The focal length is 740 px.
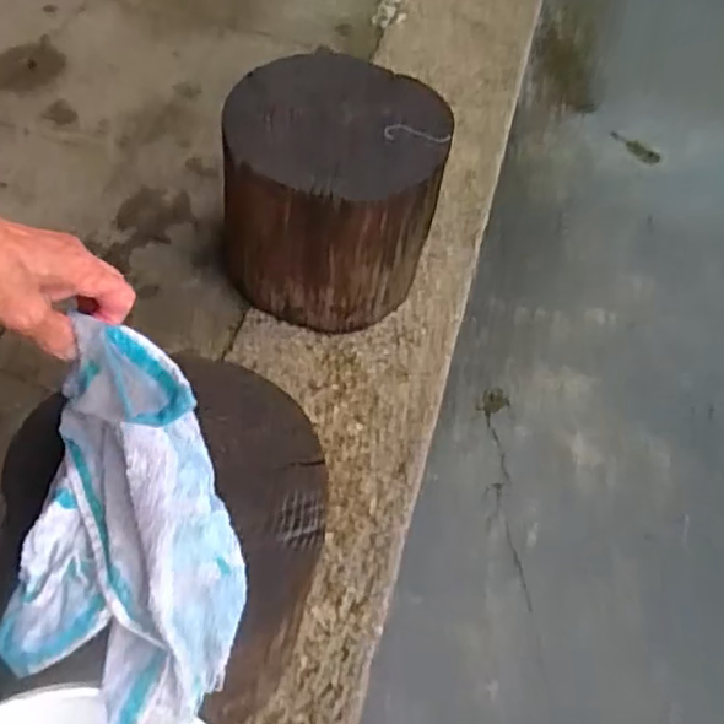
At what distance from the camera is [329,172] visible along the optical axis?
0.827 meters

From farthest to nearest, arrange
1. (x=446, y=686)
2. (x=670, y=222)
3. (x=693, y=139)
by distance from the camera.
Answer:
1. (x=693, y=139)
2. (x=670, y=222)
3. (x=446, y=686)

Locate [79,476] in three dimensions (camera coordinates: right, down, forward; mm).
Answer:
(-202, 82, 513)

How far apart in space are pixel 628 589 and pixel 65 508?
0.743 metres

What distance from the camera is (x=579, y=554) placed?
3.289 feet

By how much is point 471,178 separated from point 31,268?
956 mm

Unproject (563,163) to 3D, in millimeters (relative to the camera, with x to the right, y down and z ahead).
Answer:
(379, -381, 1466)

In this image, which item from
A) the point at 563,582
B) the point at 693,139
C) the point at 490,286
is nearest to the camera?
the point at 563,582

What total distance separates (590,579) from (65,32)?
4.423 feet

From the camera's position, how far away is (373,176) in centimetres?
84.9

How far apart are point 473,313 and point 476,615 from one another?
463 mm

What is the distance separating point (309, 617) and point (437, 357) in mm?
381

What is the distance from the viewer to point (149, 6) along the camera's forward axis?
144.4 cm

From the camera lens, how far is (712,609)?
3.299 feet

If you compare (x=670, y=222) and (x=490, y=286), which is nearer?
(x=490, y=286)

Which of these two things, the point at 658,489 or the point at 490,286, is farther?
the point at 490,286

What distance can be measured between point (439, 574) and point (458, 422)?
0.723 feet

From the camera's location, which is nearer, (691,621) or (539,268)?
(691,621)

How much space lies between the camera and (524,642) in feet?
3.034

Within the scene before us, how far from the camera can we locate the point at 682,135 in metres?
1.772

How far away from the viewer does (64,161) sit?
3.864ft

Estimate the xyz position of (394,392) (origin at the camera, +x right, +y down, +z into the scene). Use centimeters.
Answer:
(3.9, 3.7, 96.5)

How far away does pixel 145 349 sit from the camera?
1.434 feet
